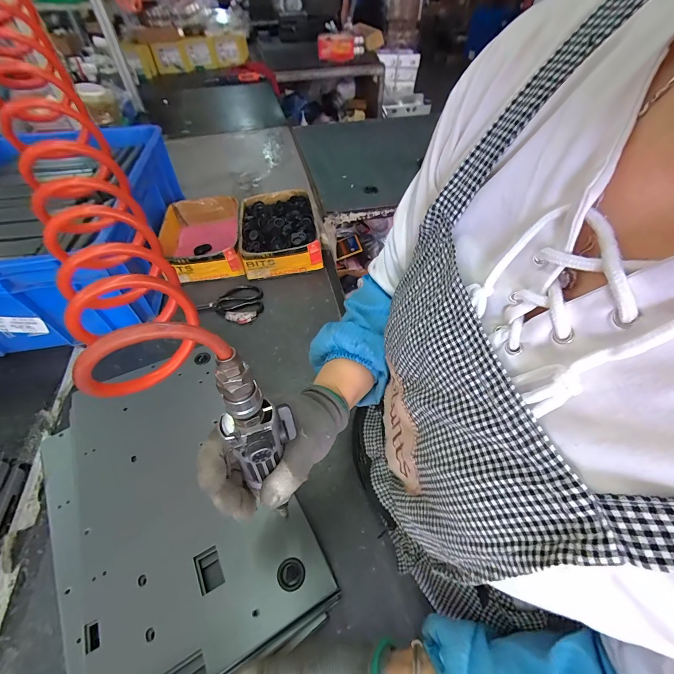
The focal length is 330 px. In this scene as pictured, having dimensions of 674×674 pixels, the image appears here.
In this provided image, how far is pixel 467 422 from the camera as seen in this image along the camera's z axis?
18.7 centimetres

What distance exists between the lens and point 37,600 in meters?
0.39

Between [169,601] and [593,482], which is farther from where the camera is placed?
[169,601]

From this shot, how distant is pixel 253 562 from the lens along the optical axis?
15.32 inches

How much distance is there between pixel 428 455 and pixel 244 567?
303 millimetres

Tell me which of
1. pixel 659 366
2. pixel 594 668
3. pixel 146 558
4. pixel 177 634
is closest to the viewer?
pixel 659 366

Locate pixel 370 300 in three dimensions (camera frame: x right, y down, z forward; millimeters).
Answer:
(38, -42, 377)

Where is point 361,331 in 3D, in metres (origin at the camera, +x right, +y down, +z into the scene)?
(0.026, -0.006, 0.349)

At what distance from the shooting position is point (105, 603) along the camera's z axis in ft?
1.13

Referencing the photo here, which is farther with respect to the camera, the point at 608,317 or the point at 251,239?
the point at 251,239

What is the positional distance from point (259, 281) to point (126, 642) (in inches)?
24.42

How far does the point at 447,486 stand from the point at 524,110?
222 mm

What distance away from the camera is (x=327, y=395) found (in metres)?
0.33

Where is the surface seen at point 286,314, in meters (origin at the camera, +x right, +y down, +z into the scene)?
(-0.106, -0.047, 0.689)

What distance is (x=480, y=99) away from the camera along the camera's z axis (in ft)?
0.71

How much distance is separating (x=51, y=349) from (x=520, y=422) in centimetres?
83.6

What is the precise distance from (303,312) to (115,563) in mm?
479

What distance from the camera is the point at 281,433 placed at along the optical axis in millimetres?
257

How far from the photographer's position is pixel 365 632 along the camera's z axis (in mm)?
351

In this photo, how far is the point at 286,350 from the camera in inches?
24.59

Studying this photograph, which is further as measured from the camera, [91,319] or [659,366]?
[91,319]

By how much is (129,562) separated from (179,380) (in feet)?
0.83

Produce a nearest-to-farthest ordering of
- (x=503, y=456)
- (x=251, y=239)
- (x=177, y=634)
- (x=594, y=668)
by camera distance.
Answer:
(x=503, y=456), (x=594, y=668), (x=177, y=634), (x=251, y=239)
